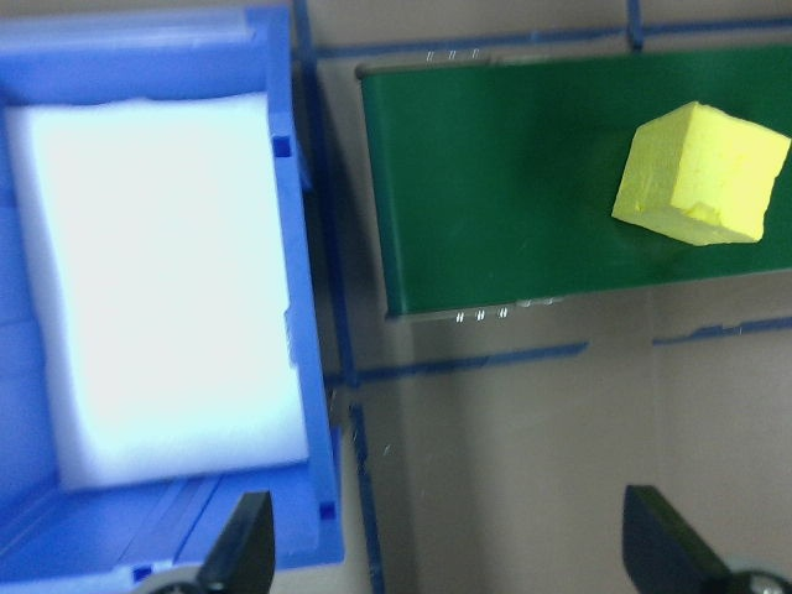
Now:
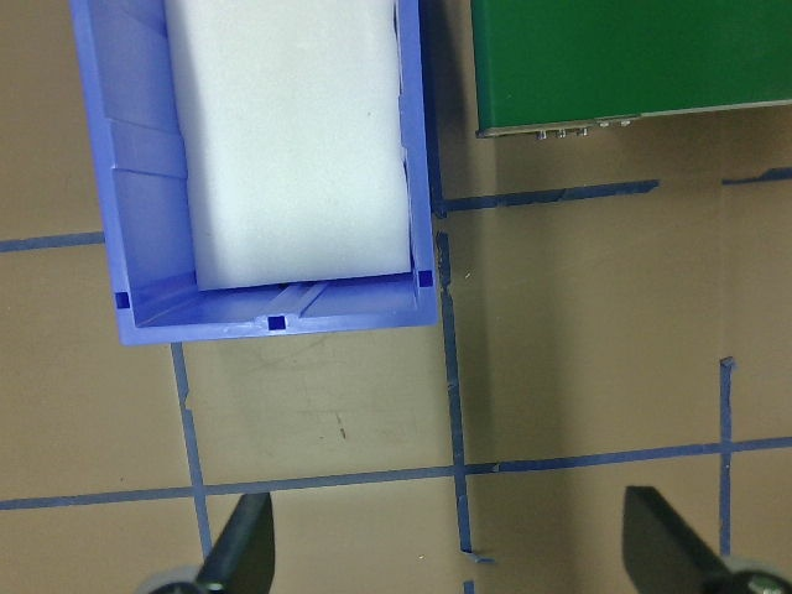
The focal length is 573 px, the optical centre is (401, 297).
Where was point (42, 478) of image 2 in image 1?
out of view
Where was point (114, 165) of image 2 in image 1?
out of view
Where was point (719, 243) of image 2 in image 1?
[653, 405]
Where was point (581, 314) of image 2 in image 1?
[513, 487]
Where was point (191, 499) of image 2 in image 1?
out of view
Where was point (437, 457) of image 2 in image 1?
out of view
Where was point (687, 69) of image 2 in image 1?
[607, 249]
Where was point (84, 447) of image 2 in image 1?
out of view
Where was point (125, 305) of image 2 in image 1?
out of view
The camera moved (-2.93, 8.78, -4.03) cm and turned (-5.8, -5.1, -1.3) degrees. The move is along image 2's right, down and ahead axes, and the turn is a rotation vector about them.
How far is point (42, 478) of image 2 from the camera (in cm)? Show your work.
Match in image 1: out of view, so can't triangulate
Depth by eye: about 51.9 cm
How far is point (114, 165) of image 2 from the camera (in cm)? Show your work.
Match in image 1: out of view, so can't triangulate
Depth by eye: about 34.7 cm
